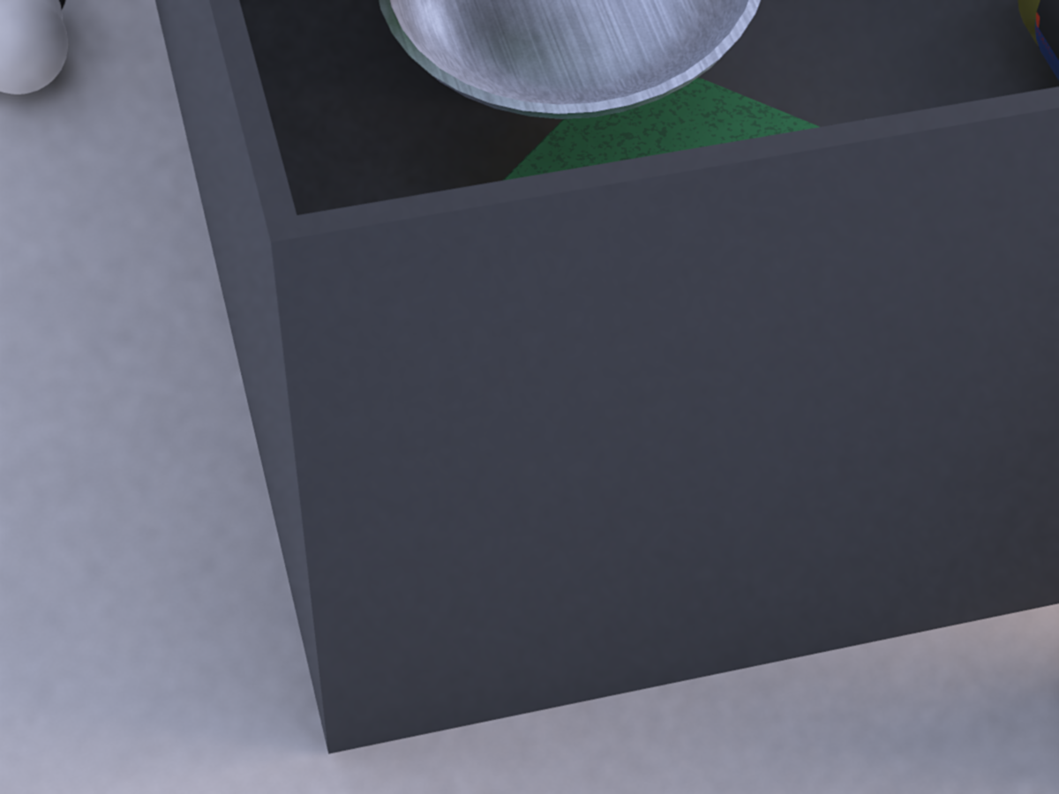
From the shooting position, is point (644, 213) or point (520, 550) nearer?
point (644, 213)

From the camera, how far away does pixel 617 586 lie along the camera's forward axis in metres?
0.562

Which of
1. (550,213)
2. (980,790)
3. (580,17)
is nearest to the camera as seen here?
(550,213)

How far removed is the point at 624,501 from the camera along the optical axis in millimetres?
540

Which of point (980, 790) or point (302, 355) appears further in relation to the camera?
point (980, 790)

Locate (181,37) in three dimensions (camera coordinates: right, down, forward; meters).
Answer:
(-0.094, -0.098, 0.655)

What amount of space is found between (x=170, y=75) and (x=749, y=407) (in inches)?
11.73

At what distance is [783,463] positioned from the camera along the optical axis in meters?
0.545

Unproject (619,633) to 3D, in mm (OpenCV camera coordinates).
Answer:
(21, 57, 576)

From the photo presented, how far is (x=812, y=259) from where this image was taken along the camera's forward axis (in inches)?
19.62

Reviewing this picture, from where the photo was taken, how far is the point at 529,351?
497mm

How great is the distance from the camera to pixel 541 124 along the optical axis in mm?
735

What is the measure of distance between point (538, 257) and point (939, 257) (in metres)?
0.089

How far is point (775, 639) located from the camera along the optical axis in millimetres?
594

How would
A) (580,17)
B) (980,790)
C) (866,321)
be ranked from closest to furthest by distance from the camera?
1. (866,321)
2. (980,790)
3. (580,17)

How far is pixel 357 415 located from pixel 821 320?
10.0 centimetres

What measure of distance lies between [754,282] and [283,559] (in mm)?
179

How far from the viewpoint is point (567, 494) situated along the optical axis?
21.01 inches

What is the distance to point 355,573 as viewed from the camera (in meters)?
0.536

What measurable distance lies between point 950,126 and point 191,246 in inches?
11.35

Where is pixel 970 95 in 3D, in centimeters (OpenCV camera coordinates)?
(13.6, -9.3, 74.4)

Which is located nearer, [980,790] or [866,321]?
[866,321]

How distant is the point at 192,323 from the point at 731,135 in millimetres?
161
